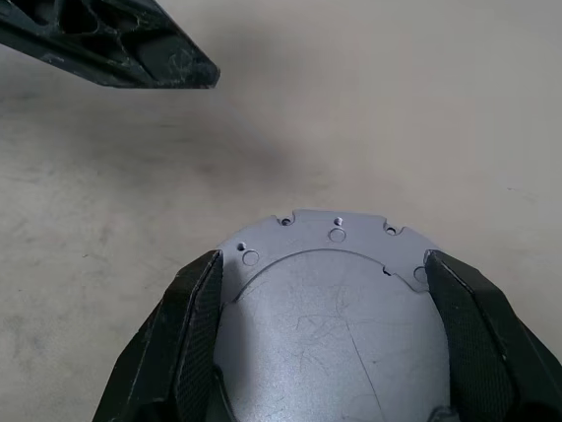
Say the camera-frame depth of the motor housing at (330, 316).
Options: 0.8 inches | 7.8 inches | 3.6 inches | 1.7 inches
3.6 inches
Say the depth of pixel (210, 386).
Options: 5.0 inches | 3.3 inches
3.3 inches
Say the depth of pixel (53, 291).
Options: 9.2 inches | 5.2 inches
5.2 inches
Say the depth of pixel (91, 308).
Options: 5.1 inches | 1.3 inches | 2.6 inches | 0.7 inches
5.1 inches
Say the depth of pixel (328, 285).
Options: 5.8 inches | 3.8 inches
3.8 inches
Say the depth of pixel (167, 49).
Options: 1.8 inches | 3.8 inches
3.8 inches
